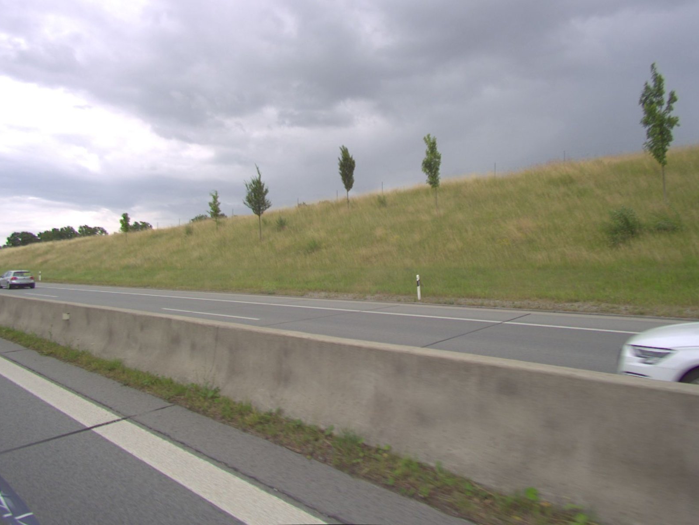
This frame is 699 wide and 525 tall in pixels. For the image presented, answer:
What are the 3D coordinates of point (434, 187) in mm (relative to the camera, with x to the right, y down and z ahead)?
(7219, -6198, 37267)

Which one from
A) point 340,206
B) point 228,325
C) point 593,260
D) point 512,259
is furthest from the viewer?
point 340,206

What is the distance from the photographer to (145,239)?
5736cm

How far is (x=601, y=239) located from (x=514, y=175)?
1470 cm

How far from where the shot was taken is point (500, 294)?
1828 cm

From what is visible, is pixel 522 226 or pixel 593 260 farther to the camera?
pixel 522 226

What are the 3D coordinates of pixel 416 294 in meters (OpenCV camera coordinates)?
(3.09, 1.44, 20.37)

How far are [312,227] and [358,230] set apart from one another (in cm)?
651

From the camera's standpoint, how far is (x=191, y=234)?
5054 centimetres

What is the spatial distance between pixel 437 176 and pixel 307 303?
15.6 meters

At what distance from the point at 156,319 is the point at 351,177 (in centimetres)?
2766

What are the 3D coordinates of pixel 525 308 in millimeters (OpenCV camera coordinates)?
(6408, 1638, 16194)

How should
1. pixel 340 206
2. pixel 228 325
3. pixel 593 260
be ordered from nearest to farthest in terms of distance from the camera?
pixel 228 325 → pixel 593 260 → pixel 340 206

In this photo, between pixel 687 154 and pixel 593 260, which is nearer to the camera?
pixel 593 260

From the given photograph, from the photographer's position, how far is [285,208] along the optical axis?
154 ft

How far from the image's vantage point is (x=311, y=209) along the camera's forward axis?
44976 millimetres

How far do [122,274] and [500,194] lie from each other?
3592cm

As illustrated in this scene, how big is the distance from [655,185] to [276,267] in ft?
76.8

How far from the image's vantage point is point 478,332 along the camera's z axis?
11.0 m

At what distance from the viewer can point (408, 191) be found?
128ft

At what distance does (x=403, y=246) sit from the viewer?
2707 cm

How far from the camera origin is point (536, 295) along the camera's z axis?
17308 millimetres

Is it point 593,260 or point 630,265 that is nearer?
point 630,265
